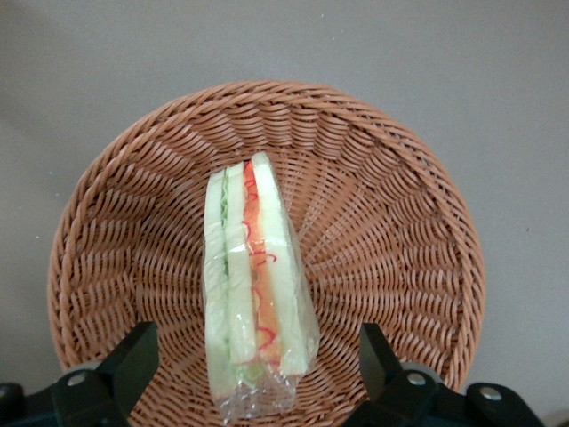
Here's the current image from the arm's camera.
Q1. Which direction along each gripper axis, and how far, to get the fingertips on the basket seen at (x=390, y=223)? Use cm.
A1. Right by 9 centimeters; up by 3 centimeters; forward by 11 centimeters

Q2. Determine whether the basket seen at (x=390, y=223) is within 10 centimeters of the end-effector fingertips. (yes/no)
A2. No

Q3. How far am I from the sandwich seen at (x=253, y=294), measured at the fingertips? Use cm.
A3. About 2 centimeters

